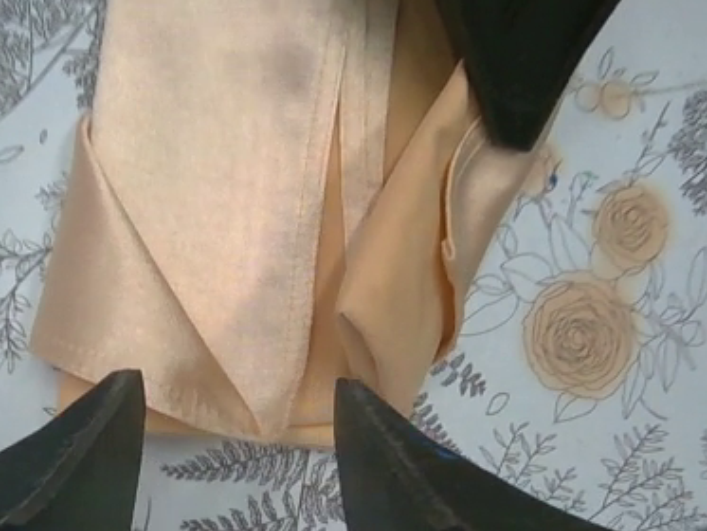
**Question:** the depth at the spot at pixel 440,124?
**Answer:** Relative to the camera, the spot at pixel 440,124 sits at a depth of 22.4cm.

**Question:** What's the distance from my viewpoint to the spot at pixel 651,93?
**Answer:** In camera coordinates, the spot at pixel 651,93 has a depth of 27.0cm.

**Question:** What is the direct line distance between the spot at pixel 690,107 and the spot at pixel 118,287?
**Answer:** distance from the spot at pixel 690,107 to the spot at pixel 118,287 is roughly 20.2cm

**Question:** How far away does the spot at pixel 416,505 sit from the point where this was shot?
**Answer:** Relative to the camera, the spot at pixel 416,505 sits at a depth of 8.3cm.

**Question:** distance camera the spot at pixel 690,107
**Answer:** The camera is separated from the spot at pixel 690,107 by 27.4cm.

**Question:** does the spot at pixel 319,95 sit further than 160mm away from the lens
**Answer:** yes

